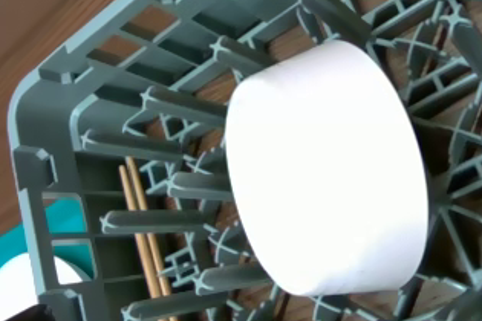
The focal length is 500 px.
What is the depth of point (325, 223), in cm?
20.5
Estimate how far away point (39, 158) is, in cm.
32.2
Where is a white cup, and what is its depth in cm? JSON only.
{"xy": [325, 156], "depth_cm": 20.7}
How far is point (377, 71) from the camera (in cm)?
19.9
